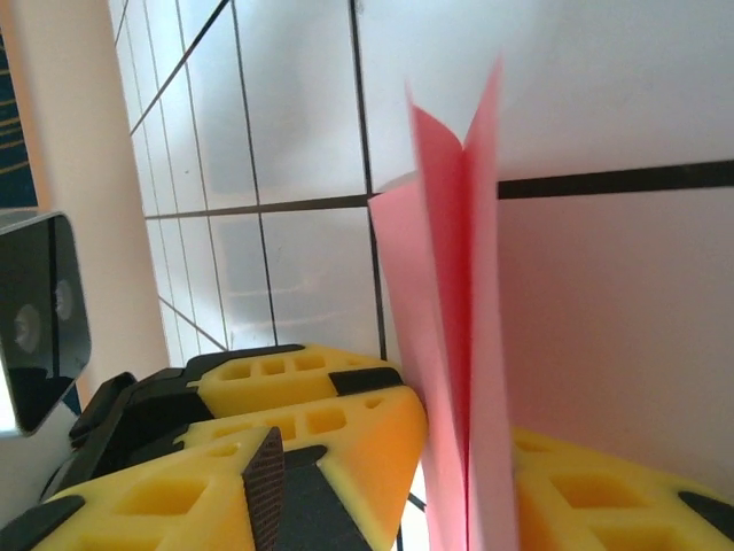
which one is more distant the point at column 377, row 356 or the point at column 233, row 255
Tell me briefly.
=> The point at column 233, row 255 is the more distant one.
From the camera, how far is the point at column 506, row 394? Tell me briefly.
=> Roughly 0.103 m from the viewpoint.
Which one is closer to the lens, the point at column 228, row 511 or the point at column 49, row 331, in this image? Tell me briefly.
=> The point at column 228, row 511 is closest.
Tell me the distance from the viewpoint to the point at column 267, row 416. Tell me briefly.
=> I'd say 0.120 m.
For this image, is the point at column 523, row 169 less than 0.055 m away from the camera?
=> no
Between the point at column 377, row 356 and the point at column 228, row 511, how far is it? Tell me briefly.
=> approx 0.095 m
